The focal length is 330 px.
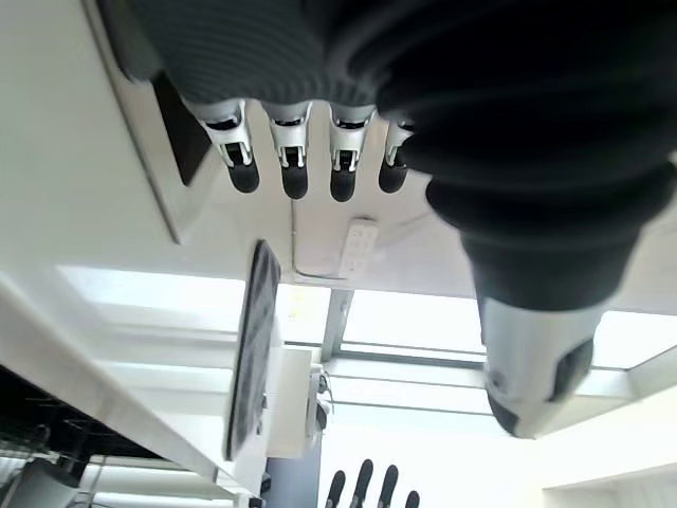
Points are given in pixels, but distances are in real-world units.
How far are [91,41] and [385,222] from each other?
0.735m

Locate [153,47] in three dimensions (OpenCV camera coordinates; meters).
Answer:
(-0.039, -0.045, 0.066)

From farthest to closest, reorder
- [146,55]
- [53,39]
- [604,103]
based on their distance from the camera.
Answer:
[146,55] > [53,39] > [604,103]

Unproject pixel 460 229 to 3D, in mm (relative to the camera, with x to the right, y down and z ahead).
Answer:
(23, -9, 67)

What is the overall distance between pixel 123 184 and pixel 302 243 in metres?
0.754

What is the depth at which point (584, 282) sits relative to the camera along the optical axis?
0.062 metres

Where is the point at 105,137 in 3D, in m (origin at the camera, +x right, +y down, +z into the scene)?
(-0.098, -0.055, 0.135)

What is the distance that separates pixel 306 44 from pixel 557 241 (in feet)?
0.193

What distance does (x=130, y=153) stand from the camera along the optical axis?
0.152 m

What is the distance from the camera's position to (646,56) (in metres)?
0.042

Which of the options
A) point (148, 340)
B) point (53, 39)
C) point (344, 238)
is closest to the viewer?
point (53, 39)

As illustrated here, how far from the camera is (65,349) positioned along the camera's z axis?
127 millimetres

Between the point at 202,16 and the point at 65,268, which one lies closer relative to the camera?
the point at 202,16

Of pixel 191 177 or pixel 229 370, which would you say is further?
pixel 229 370

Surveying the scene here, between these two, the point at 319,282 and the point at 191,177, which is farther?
the point at 319,282

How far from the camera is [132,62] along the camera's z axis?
0.428 feet

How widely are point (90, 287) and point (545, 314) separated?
16.2cm

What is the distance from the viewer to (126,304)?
0.163 m

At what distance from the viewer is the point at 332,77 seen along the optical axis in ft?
0.226

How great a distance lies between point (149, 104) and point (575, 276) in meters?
0.188

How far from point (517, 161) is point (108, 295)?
0.551ft

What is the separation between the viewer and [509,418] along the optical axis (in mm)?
97

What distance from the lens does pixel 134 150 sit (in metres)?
0.154
